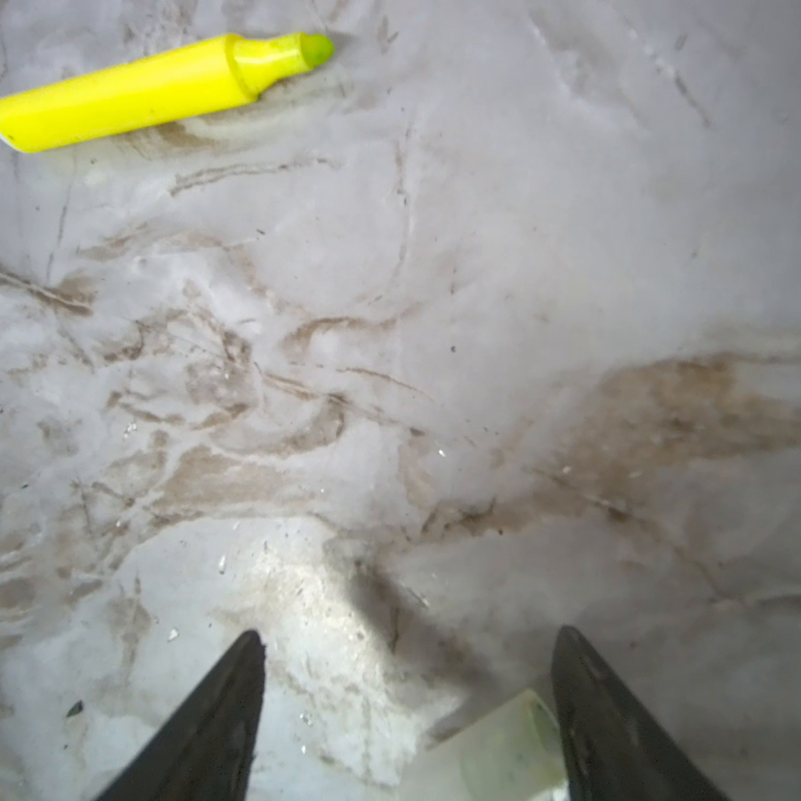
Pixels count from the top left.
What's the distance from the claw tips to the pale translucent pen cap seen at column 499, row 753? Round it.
3 centimetres
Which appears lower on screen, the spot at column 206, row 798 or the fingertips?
the spot at column 206, row 798
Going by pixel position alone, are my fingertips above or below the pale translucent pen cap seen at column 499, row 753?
above
